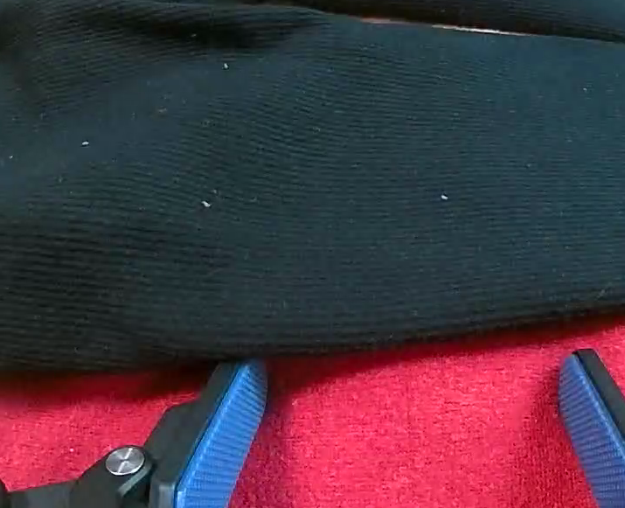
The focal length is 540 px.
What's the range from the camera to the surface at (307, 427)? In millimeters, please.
110 millimeters.
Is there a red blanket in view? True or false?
True.
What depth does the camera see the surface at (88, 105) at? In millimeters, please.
146 millimeters.
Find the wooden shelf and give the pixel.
No wooden shelf in this image.
